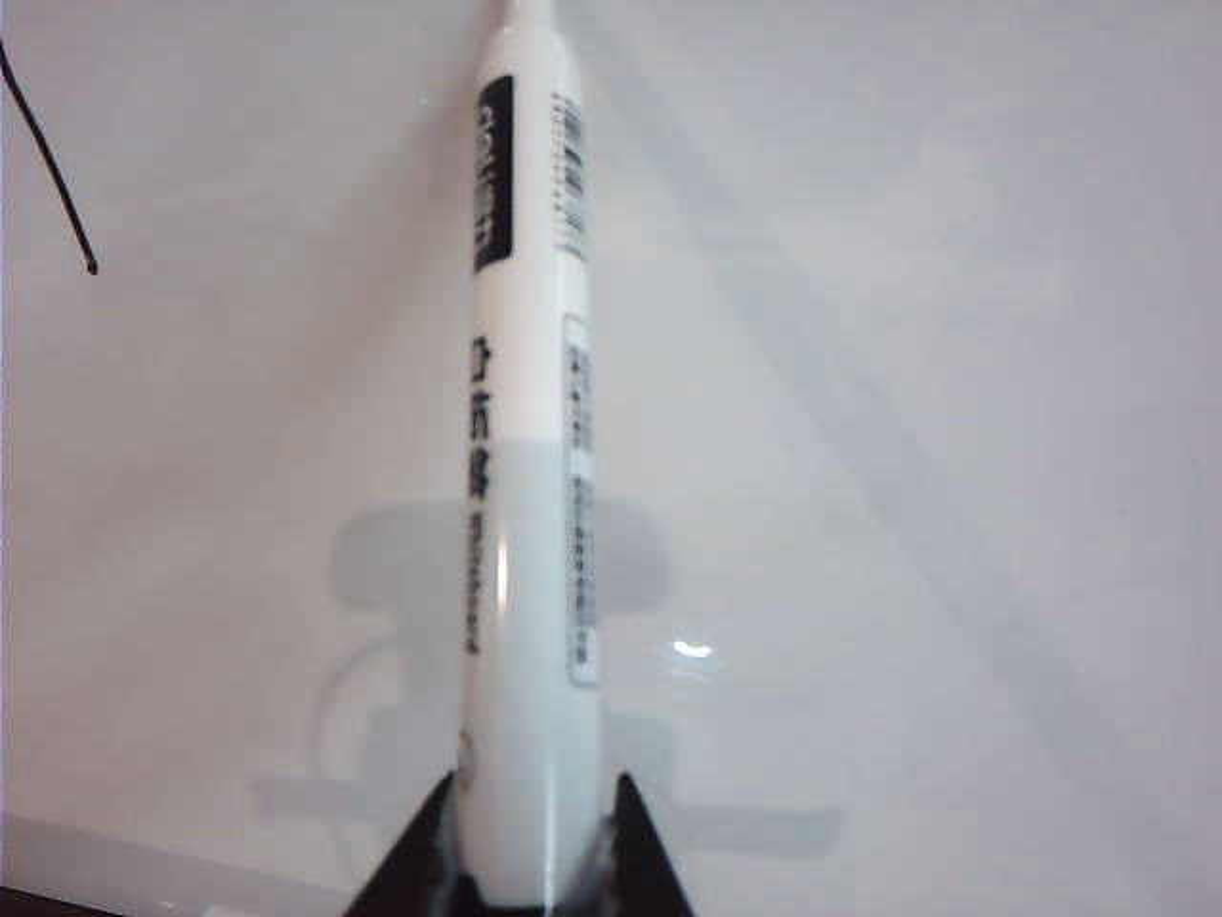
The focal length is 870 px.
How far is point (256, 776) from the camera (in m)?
0.320
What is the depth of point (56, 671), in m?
0.320
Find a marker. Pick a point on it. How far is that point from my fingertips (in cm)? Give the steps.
Where the fingertips would meet: at (540, 794), depth ~ 9.6 cm
Marker: at (527, 812), depth ~ 8.5 cm
Ahead = object depth - fingertip depth = 8.5 - 9.6 = -1.1 cm
Right of the fingertips ~ 0.0 cm
Down from the fingertips ~ -0.2 cm
Total distance = sqrt(ahead**2 + right**2 + down**2) = sqrt((-1.1)**2 + 0.0**2 + (-0.2)**2) = 1.1 cm
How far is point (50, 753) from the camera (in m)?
0.344
